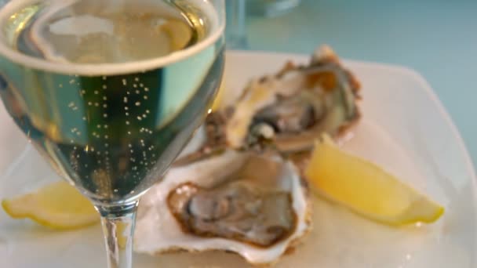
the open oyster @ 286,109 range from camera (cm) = 41
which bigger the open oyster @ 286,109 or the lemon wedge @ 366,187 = open oyster
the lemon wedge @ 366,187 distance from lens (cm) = 34
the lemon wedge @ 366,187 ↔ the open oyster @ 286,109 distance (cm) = 8
